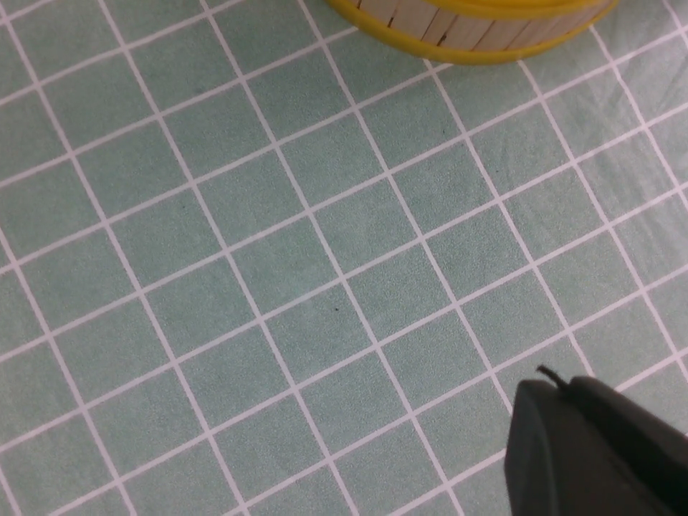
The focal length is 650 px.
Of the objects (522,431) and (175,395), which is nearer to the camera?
(522,431)

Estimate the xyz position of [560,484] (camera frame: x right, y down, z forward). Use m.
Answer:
(0.028, 0.030, 0.087)

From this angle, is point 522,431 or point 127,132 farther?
point 127,132

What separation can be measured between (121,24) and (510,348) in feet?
0.882

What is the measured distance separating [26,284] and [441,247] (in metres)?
0.214

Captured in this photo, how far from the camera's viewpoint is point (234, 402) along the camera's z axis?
0.322m

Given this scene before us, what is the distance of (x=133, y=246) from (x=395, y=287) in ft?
0.452

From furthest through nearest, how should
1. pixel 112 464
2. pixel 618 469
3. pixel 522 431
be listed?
pixel 112 464 > pixel 522 431 > pixel 618 469

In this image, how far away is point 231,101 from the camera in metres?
0.344

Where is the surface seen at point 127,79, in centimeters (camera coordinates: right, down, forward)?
(-11.4, -9.4, 33.7)

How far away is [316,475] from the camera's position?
32.3cm

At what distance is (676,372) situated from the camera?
0.361 metres

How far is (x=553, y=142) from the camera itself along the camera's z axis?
37.0cm

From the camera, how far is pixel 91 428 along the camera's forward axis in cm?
31.0

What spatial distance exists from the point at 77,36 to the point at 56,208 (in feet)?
0.303

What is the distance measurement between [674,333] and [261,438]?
0.230 m

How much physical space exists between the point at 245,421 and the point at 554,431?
0.245m

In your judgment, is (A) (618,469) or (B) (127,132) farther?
(B) (127,132)

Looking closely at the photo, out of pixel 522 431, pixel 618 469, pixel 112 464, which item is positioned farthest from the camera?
pixel 112 464

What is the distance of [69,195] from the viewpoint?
0.324 meters

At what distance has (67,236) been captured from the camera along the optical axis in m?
0.321

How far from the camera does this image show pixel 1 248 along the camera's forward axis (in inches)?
12.42

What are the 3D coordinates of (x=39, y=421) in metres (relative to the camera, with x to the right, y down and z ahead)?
(-0.148, 0.080, 0.307)
